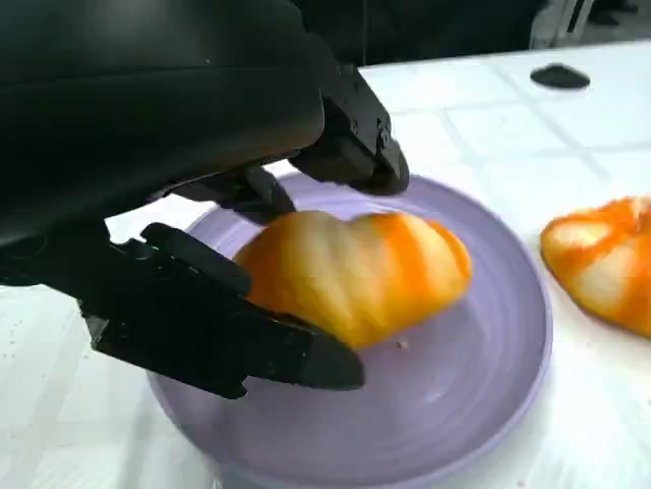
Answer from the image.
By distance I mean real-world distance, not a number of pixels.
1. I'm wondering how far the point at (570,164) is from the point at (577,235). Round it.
12cm.
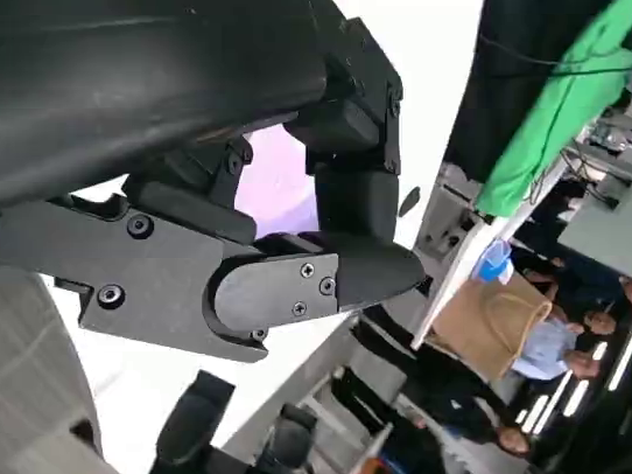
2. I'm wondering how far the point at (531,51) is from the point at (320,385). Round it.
332cm.
